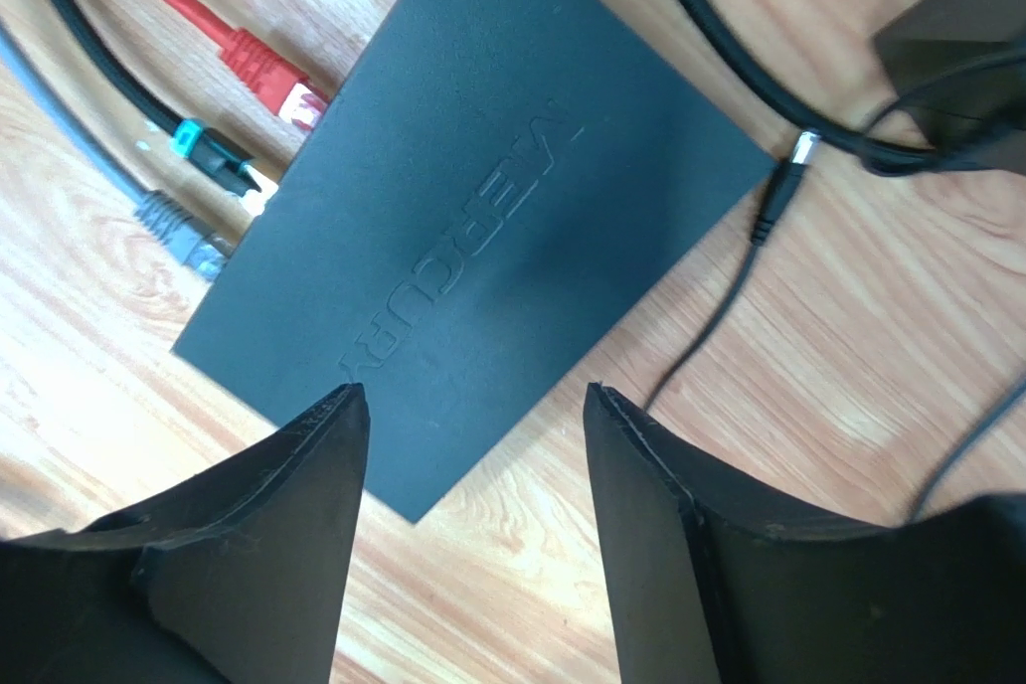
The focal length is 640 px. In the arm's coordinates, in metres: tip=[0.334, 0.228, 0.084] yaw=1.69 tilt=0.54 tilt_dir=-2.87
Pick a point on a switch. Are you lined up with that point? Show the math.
Switch: pixel (474, 222)
Spot straight below the gripper: (487, 333)
Gap right in the picture: about -0.003 m
Gap up in the picture: about 0.034 m
Picture right, in the arm's axes = (cos(yaw), sin(yaw)) = (cos(1.69), sin(1.69)) = (-0.119, 0.993)
Picture up, in the arm's axes = (-sin(yaw), cos(yaw)) = (-0.993, -0.119)
Move = gap right * picture right + gap up * picture up = -0.003 * (-0.119, 0.993) + 0.034 * (-0.993, -0.119) = (-0.033, -0.007) m
Target = tip + move = (0.334, 0.228) + (-0.033, -0.007) = (0.301, 0.221) m
Length of the move = sqrt((-0.033)^2 + (-0.007)^2) = 0.034 m
Lined up (within 0.02 m)? 0.034 >= 0.02, so no
